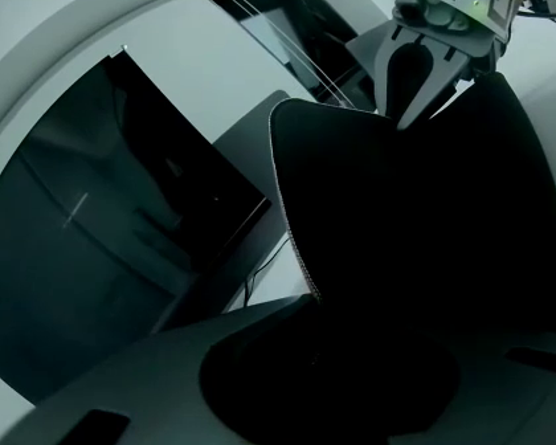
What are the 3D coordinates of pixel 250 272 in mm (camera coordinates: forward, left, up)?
(461, 63, -112)

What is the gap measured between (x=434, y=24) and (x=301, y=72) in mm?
1401

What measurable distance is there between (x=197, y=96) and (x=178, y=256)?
53.5 cm

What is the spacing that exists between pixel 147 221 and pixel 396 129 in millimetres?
337

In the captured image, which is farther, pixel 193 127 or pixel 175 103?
pixel 175 103

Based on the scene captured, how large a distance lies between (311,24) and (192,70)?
3.479ft

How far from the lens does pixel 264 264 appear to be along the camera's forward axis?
0.459 metres

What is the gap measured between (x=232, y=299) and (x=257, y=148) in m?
0.333

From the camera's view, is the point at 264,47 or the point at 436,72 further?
the point at 264,47

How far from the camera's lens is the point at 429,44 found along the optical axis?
0.099 m

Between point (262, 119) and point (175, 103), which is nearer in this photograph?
point (262, 119)

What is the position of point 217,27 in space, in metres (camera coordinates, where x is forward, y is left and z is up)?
(0.567, 0.279, 0.721)

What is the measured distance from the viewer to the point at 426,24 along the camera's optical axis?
3.62 inches

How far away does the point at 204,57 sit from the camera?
0.565 metres

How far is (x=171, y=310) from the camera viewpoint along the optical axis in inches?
11.75

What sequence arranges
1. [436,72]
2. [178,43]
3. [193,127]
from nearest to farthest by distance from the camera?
1. [436,72]
2. [193,127]
3. [178,43]

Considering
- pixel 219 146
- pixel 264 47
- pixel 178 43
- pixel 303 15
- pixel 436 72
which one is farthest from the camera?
pixel 303 15

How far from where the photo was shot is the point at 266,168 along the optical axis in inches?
17.65

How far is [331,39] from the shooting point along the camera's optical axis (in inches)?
39.33

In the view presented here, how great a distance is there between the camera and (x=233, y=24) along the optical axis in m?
0.587

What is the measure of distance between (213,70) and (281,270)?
0.676 m

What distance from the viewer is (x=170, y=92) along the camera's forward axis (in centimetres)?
54.1

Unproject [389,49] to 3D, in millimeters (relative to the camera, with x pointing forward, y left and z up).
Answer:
(134, -103, 174)
